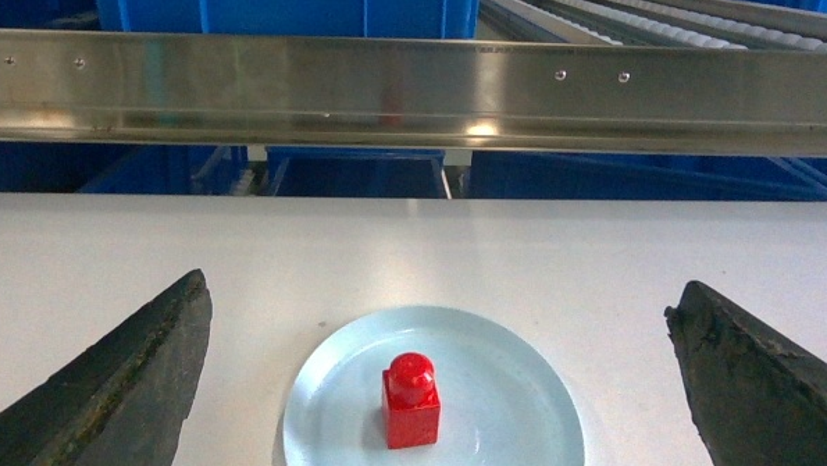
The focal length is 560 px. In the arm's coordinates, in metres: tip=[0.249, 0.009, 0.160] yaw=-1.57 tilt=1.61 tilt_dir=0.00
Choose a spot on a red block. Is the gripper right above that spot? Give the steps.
Red block: at (410, 402)
Where the gripper would land: below the image
Offset right in the image ≈ 0.006 m
Offset up in the image ≈ 0.145 m
Image right, in the arm's axes = (cos(yaw), sin(yaw)) = (cos(-1.57), sin(-1.57)) = (0.001, -1.000)
Image up, in the arm's axes = (-sin(yaw), cos(yaw)) = (1.000, 0.001)
Move = offset right × image right + offset up × image up = 0.006 × (0.001, -1.000) + 0.145 × (1.000, 0.001) = (0.145, -0.006) m
New position = tip + move = (0.249, 0.009) + (0.145, -0.006) = (0.394, 0.003) m
Length of the move = √(0.145² + (-0.006)²) = 0.145 m
Lined up (within 0.02 m)? 0.145 ≥ 0.02, so no
